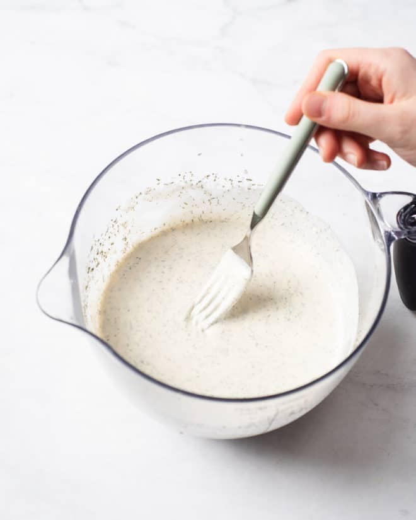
### Along its longest axis, how long is the creamy white dressing at (257, 324)?
16.7 centimetres.

### length the fork please
18.9 centimetres.

### how long is the fork handle at (297, 142) actually, not in the image
10.3 centimetres.

### Edge to edge, how wide is the cup rim?
17.5 centimetres.

